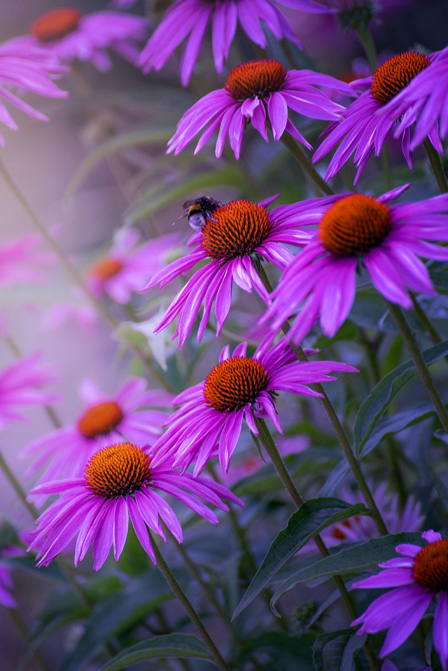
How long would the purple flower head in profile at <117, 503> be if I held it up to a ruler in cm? 9.1
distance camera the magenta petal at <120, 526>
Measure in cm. 47.5
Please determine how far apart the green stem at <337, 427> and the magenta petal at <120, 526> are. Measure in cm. 11.3
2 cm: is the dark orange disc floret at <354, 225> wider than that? yep
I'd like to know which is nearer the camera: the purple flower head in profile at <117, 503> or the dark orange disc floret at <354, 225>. dark orange disc floret
